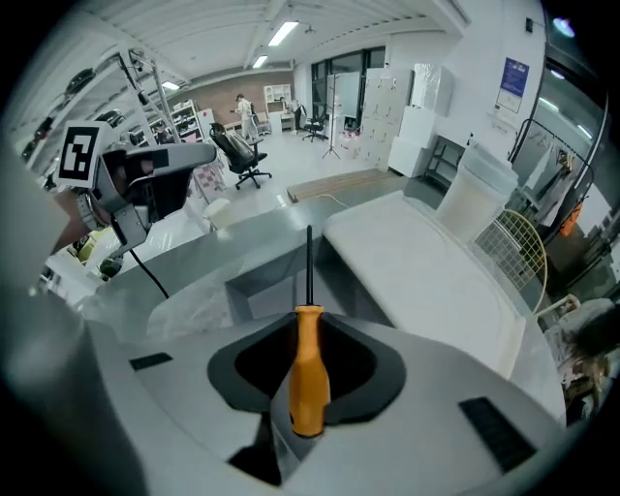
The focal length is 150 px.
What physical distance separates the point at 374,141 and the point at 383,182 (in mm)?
1070

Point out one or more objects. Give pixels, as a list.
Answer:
- orange-handled screwdriver (308, 377)

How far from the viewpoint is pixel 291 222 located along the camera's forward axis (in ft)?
4.351

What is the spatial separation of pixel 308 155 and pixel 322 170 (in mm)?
878

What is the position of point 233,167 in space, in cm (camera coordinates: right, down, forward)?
(-117.5, -117.4, 194.0)

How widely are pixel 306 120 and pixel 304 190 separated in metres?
4.181

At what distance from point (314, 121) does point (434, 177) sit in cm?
413.6

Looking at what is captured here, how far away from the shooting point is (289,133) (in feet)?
15.528

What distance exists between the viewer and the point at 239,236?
1.237 metres

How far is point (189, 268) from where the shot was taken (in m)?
1.036

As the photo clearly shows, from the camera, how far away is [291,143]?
3798 millimetres

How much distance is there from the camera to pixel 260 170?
9.044 feet

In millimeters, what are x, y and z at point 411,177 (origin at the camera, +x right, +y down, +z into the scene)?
(1524, -1006, 1863)

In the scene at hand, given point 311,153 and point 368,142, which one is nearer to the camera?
point 368,142

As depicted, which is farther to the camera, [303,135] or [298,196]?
[303,135]

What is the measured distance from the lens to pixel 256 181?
91.46 inches

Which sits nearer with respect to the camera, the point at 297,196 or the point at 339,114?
the point at 297,196

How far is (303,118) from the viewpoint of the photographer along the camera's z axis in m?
4.302
